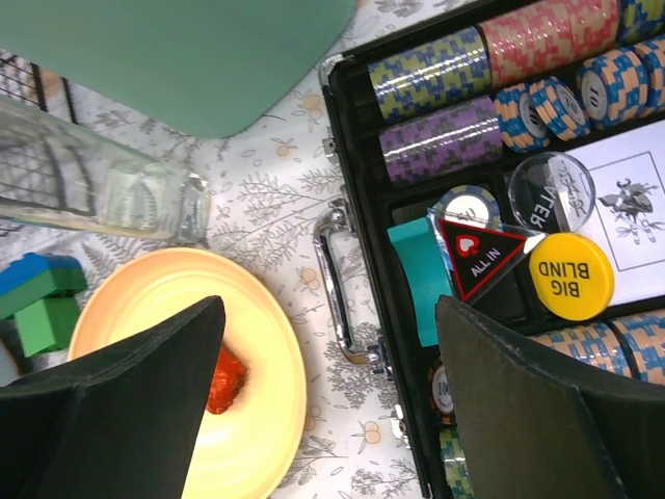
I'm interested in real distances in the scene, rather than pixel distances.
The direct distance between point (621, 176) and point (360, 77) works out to 16.6 centimetres.
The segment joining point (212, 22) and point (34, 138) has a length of 10.3 centimetres.
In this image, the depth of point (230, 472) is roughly 29.8 centimetres.
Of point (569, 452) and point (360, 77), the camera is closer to point (569, 452).
